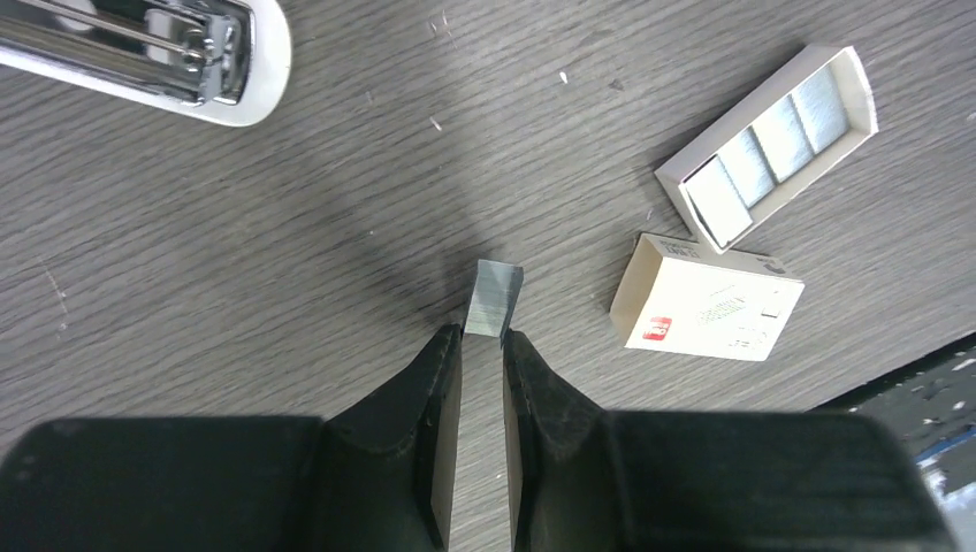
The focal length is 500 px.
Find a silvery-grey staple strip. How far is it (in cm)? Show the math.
Pixel: (500, 278)
Endpoints: (472, 295), (515, 304)
Size in pixels = sqrt((515 - 472)^2 + (304 - 295)^2) = 44 px
Actual size: about 1.2 cm
Depth = focal length * actual size / size in pixels = 500 * 1.2 / 44 = 13.6 cm
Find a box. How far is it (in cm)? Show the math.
Pixel: (702, 301)
Endpoints: (619, 287), (788, 318)
Size in pixels = sqrt((788 - 619)^2 + (318 - 287)^2) = 172 px
Actual size: about 5.7 cm
Depth = focal length * actual size / size in pixels = 500 * 5.7 / 172 = 16.6 cm
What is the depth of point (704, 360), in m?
0.18
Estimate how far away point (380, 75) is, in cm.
11.7
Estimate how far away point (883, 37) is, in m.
0.14
